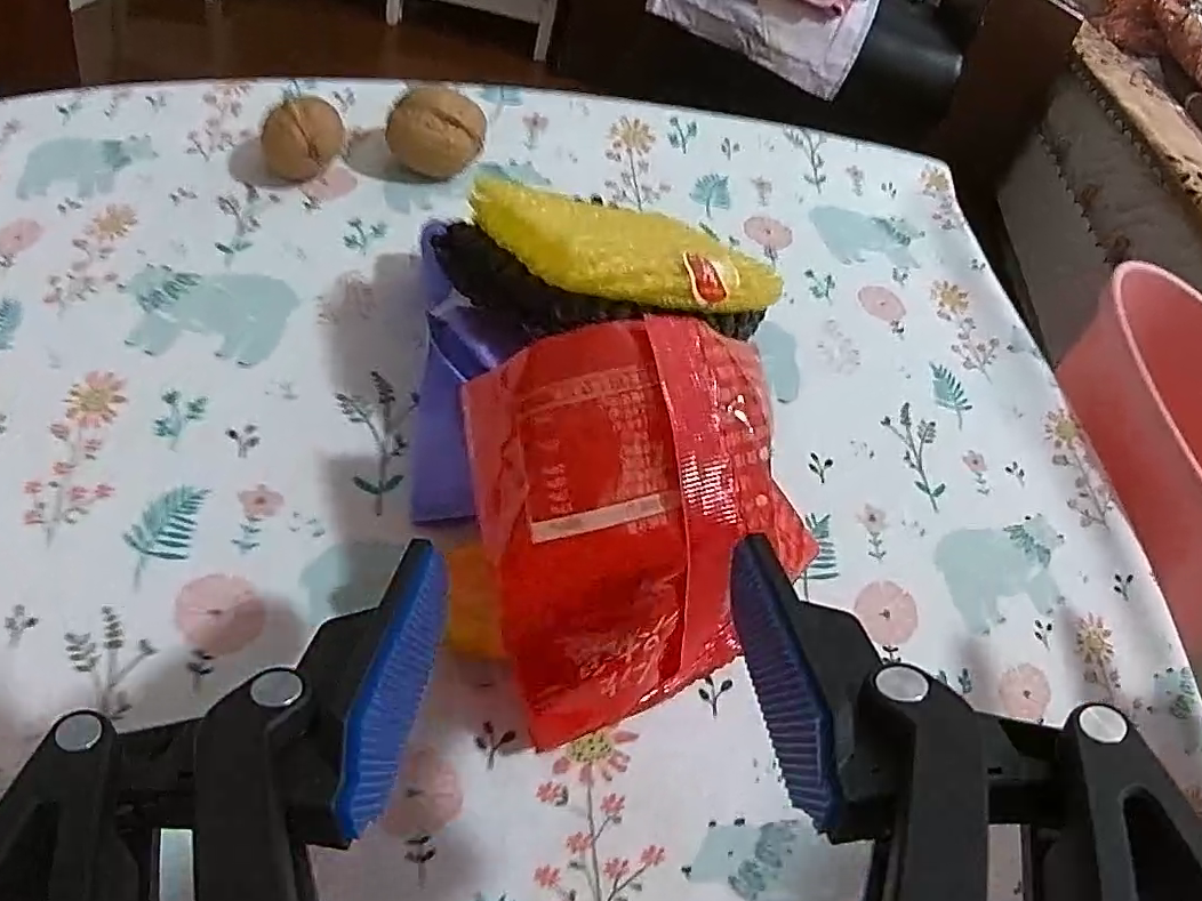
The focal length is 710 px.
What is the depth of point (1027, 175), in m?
1.12
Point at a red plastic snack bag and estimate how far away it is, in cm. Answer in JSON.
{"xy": [615, 445], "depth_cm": 13.5}
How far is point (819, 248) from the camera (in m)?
0.29
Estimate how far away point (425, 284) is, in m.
0.22
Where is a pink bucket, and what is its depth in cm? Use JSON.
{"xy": [1155, 413], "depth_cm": 22.1}
